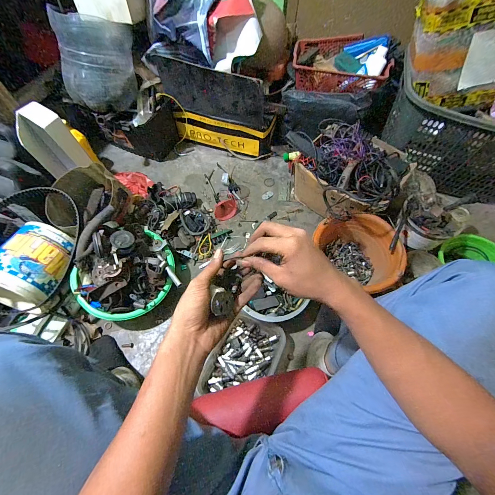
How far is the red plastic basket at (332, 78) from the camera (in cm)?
98.4
